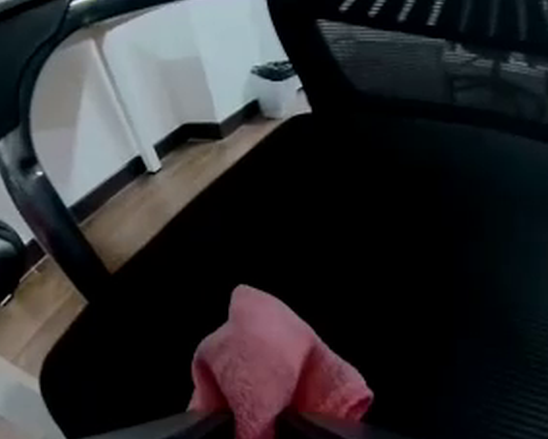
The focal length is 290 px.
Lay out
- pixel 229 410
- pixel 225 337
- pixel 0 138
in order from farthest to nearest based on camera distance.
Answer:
pixel 0 138 > pixel 225 337 > pixel 229 410

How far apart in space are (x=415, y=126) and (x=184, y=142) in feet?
4.926

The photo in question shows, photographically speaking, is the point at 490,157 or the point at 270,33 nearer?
the point at 490,157

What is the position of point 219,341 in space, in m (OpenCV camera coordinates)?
(-0.022, 0.049, 0.111)

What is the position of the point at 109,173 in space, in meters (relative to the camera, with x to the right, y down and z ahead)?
(-0.768, -0.238, 1.279)

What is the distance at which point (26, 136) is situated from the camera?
6.17 inches

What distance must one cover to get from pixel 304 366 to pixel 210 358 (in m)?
0.039

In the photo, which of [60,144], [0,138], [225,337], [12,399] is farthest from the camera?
[60,144]

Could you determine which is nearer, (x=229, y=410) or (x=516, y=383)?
(x=229, y=410)

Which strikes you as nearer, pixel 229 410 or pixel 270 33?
pixel 229 410

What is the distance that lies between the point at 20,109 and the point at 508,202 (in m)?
0.375

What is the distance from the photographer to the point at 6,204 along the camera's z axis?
35.32 inches

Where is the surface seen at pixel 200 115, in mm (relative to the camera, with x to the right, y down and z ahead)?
(-390, -573, 1549)

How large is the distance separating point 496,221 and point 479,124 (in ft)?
0.577

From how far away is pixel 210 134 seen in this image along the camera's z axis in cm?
160.9

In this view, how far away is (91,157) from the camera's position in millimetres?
1190

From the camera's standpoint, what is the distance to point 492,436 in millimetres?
105

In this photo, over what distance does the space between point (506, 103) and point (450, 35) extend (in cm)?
9.9

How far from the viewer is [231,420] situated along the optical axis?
0.283ft

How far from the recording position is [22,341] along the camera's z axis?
0.738m

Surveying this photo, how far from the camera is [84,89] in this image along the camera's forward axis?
1081 mm

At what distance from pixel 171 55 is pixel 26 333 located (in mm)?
1373

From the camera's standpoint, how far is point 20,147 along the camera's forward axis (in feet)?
0.505
